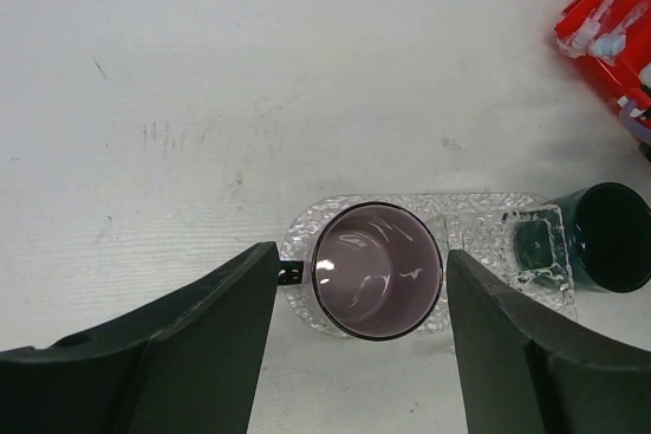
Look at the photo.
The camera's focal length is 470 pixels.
Q1. What's the along-axis gap between the gripper tips and the mauve cup at column 371, row 269? I need it in cm.
A1. 11.9 centimetres

Q2. Camera view: the dark green mug left or right of the gripper?
A2. right

Q3. Question for the scene: gripper goes 12 centimetres ahead in its facing direction — is the dark green mug still beyond it? Write 1 for yes and 0 for no.
A3. 1

